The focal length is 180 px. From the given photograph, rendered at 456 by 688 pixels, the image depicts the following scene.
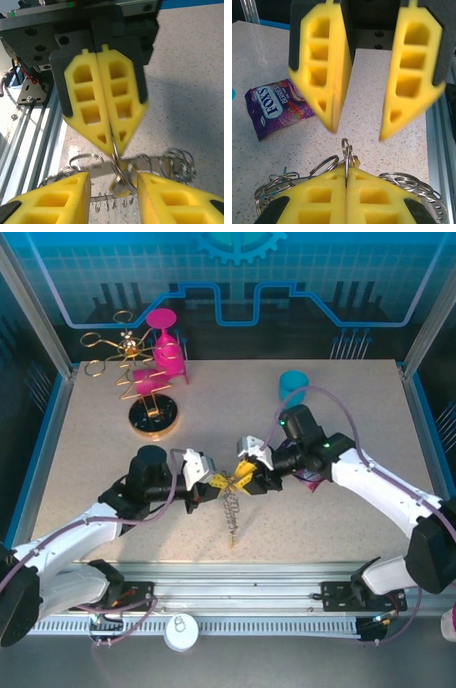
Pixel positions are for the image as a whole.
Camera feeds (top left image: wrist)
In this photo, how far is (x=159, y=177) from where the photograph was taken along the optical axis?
0.270ft

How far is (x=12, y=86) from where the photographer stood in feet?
1.442

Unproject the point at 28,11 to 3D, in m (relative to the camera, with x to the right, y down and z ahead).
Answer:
(-0.051, -0.061, 0.111)

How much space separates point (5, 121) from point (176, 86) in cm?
36.2

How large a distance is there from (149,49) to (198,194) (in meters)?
0.119

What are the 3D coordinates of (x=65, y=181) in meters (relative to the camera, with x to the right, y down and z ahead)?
(-0.020, 0.030, 0.079)

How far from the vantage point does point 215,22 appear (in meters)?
0.479

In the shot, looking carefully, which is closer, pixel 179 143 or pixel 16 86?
pixel 179 143

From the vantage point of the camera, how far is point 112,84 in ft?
0.342

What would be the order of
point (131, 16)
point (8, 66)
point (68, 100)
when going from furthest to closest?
point (8, 66), point (131, 16), point (68, 100)

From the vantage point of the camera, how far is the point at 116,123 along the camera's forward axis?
105 millimetres

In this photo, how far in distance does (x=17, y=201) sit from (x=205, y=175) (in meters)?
0.279

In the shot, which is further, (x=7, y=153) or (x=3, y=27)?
(x=7, y=153)

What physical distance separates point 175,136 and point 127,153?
0.088m

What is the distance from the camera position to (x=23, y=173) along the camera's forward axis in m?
0.312

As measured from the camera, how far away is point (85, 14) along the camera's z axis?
0.349 ft

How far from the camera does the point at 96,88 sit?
10.2cm
